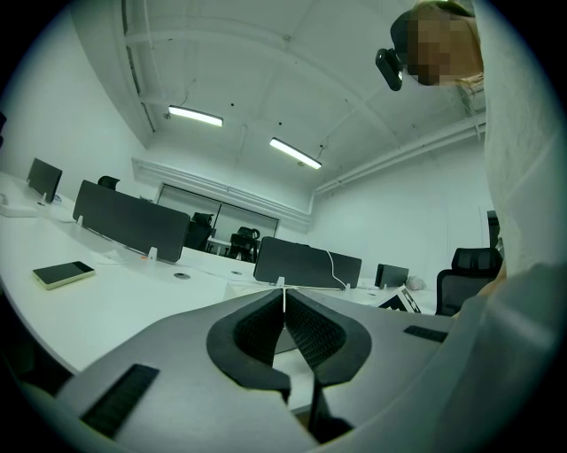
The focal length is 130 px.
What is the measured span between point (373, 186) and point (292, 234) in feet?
8.364

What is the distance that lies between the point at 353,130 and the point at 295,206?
2441mm

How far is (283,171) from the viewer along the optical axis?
12.658 feet

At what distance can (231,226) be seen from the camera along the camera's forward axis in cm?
357.2

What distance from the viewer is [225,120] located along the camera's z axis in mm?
2379

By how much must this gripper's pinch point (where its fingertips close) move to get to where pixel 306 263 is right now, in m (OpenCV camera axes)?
(0.127, 0.168, 0.635)

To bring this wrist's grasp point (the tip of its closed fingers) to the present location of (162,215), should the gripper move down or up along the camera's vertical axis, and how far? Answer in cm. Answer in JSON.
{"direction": "up", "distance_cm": 9.7}

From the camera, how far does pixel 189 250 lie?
37.13 inches

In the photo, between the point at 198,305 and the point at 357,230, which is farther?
the point at 357,230

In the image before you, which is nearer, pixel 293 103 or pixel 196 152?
pixel 293 103

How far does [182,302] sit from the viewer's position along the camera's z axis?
0.926 ft

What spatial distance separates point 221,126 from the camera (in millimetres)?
1991

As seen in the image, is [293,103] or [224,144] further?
[224,144]

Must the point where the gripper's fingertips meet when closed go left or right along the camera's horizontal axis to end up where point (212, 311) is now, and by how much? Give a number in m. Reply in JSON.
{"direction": "left", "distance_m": 0.049}

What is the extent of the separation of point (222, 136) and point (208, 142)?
51.6 cm

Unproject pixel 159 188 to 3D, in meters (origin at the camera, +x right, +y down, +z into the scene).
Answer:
(-3.280, -0.989, 2.778)

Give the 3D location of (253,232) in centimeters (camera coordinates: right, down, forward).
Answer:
(-51.8, 13.5, 237.9)

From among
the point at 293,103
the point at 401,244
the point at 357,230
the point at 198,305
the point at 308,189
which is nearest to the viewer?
the point at 198,305

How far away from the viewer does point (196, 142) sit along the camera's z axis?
9.493ft

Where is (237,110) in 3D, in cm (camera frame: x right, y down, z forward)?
(-92.5, -238.8, 219.9)

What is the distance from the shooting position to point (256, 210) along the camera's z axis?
12.005 feet

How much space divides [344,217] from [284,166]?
2.173m

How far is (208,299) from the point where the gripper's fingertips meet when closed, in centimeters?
38.1

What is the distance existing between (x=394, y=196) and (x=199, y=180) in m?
4.167

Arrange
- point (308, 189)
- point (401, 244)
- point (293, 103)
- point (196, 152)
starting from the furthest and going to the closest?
point (308, 189) > point (196, 152) > point (293, 103) > point (401, 244)

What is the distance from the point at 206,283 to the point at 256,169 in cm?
357.2

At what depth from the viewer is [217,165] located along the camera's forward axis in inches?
123.09
